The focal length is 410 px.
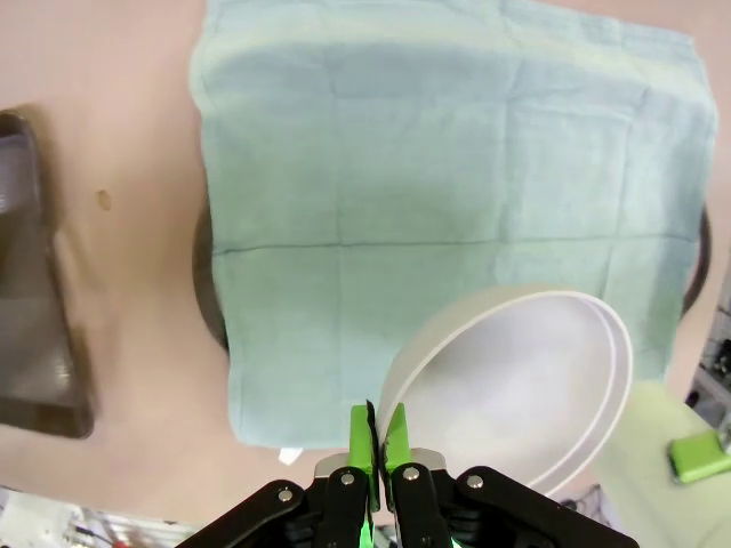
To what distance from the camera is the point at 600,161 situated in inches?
10.61

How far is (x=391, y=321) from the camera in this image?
0.981 ft

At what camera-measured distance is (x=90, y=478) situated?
13.85 inches

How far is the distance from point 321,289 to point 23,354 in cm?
29.4

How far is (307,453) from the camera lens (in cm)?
35.1

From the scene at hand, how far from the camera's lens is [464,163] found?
263 millimetres

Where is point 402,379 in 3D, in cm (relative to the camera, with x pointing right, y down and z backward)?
(1.2, 3.1, -12.6)

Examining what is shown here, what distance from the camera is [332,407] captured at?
313 millimetres

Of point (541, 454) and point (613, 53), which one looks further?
point (613, 53)

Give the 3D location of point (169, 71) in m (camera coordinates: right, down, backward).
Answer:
(-0.130, -0.140, -0.231)

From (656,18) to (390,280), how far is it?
0.326 metres

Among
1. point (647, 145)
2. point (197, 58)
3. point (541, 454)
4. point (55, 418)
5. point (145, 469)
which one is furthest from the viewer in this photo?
point (145, 469)

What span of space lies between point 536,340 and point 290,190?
17.4 centimetres

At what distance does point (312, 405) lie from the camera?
1.013 ft

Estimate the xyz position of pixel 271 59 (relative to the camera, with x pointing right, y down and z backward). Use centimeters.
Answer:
(-5.4, -12.9, -21.4)

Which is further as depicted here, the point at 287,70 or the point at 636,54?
the point at 636,54

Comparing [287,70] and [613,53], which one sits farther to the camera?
[613,53]

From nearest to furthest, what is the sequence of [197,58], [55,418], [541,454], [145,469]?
[541,454], [197,58], [55,418], [145,469]

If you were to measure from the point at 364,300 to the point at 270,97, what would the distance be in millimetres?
150

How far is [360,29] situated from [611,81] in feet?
0.589

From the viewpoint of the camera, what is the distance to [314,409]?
0.310 meters

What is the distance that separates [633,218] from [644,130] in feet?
0.241

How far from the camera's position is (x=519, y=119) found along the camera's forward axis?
0.830ft
